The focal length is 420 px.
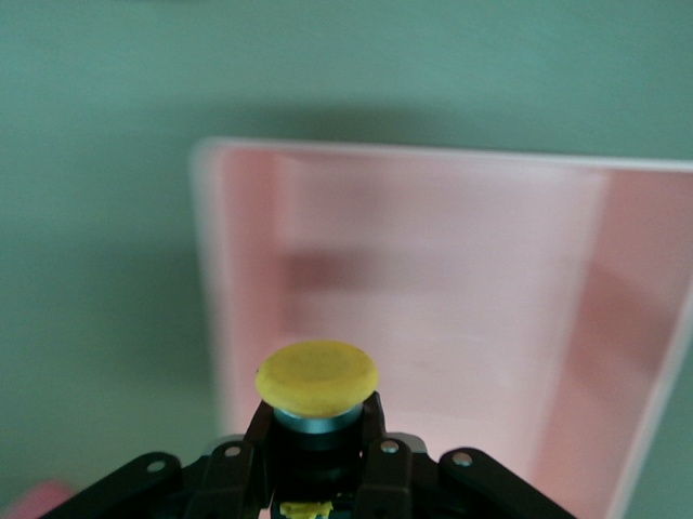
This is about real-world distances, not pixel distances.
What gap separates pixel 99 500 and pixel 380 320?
25.6 cm

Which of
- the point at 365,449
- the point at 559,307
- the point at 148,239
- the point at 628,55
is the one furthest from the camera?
the point at 148,239

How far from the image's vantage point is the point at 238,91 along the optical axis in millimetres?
287

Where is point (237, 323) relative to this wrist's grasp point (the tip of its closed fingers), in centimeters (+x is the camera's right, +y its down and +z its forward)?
(-5.6, -2.2, 8.8)

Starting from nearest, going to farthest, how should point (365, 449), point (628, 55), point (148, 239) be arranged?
point (365, 449), point (628, 55), point (148, 239)

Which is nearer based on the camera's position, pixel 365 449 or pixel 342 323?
pixel 365 449

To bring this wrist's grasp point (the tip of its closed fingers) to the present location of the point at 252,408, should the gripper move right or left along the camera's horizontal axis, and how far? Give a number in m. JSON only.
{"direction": "left", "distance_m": 0.055}

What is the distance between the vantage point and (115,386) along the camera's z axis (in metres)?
0.40

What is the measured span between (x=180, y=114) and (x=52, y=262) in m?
0.18

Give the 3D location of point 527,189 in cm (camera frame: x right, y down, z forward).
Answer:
(12.2, -4.9, 28.4)

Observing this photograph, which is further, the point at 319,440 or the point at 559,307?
the point at 559,307

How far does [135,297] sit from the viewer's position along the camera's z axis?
36.2cm

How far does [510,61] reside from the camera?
0.26m

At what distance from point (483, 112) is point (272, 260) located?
6.86 inches

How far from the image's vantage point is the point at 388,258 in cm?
31.8

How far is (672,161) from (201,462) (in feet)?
1.04

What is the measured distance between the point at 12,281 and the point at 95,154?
158mm

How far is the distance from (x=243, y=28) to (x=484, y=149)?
0.18 metres

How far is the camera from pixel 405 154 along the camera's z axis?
0.29 m

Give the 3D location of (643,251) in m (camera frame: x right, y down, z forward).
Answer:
(0.176, -0.006, 0.247)

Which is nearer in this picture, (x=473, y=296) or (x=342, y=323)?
(x=473, y=296)

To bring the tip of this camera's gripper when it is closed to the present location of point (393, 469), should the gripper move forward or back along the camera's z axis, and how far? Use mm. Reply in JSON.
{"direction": "back", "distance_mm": 59}

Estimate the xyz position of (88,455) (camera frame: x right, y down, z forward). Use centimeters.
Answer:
(-27.9, 20.9, 44.4)

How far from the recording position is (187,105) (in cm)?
29.6

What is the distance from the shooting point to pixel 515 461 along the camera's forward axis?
37.2 cm

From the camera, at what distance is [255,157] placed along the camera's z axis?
0.25 m

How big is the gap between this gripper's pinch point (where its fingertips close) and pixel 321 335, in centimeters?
18.7
